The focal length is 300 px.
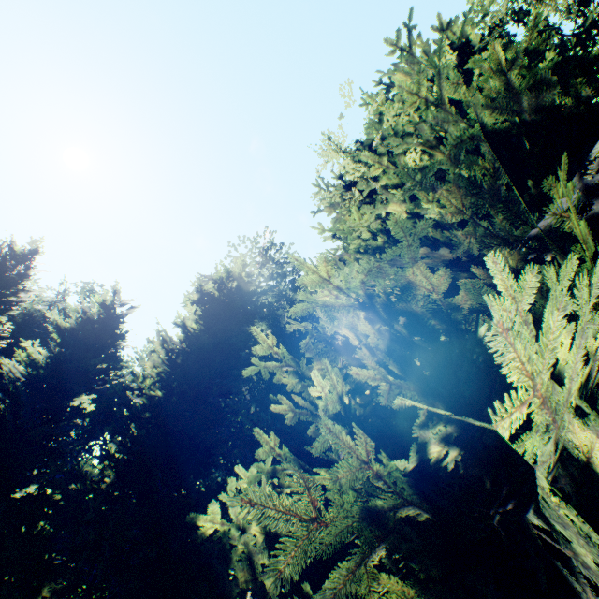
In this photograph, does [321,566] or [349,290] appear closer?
[349,290]

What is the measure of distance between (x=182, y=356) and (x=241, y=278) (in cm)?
497

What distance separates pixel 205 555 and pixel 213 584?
2.73ft

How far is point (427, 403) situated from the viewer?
12.7 feet

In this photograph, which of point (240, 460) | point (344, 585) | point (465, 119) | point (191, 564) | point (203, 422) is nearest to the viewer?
point (344, 585)

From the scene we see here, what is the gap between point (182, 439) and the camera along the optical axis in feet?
33.5

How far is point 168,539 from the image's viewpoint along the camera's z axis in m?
8.21

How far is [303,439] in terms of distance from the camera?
323 inches

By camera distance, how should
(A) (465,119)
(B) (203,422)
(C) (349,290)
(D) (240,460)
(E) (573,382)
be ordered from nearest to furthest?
1. (E) (573,382)
2. (C) (349,290)
3. (A) (465,119)
4. (B) (203,422)
5. (D) (240,460)

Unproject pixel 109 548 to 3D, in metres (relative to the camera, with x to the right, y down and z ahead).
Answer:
(-4.90, 6.45, 7.74)

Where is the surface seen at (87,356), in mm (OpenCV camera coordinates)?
(-8555, 2285, 12086)

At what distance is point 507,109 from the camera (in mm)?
5809

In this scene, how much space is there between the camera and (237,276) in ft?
56.4

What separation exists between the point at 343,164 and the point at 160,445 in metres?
11.6

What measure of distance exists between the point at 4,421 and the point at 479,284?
1432cm

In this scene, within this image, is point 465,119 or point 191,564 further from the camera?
point 191,564

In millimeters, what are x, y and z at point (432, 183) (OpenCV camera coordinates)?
(2084, -1806, 4680)

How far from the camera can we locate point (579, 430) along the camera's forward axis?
1.72 m

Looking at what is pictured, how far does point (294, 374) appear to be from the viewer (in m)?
6.08

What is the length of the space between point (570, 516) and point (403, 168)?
466cm

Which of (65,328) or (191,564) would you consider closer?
(191,564)

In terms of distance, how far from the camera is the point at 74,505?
811cm

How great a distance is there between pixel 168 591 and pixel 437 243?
1206cm
